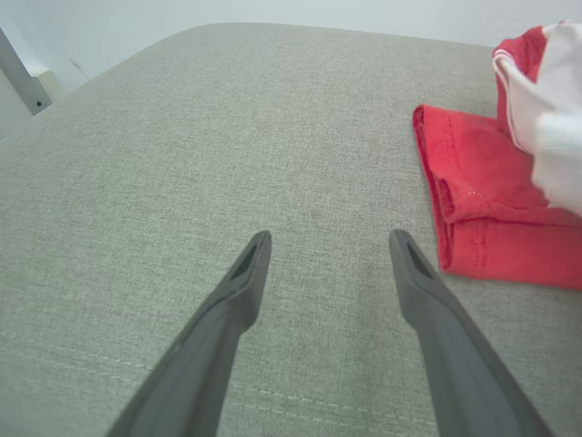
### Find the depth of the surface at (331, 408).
11.6 cm

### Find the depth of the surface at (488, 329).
12.4 cm

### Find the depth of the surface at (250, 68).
29.9 cm

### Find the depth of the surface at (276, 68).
29.5 cm

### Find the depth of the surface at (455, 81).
26.3 cm

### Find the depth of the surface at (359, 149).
20.4 cm

